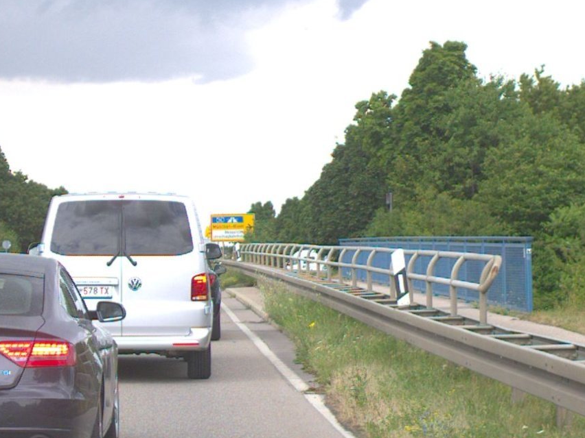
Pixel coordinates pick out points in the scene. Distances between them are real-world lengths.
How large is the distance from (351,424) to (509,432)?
432 cm

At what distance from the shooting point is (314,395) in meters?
22.2

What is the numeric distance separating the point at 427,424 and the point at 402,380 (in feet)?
10.9

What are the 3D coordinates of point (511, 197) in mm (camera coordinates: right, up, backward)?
(6371, 635, -68768)

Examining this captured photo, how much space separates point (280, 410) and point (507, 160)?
50.9m

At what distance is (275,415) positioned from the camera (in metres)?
19.7

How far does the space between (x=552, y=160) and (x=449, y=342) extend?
51.3 metres

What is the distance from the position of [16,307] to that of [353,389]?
891 cm

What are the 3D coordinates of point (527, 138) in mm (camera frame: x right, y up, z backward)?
(7144, 2437, -71938)

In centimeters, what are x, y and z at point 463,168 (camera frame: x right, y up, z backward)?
(527, 155, -7304)

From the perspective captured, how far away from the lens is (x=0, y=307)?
1308 cm

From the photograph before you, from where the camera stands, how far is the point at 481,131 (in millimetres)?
72277

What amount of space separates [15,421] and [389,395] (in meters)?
6.95

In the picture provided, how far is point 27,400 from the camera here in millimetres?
12613

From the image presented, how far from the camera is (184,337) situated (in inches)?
938

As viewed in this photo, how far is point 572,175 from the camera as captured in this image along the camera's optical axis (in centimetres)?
6893

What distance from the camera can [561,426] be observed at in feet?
51.7

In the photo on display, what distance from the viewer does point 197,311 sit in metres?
23.9
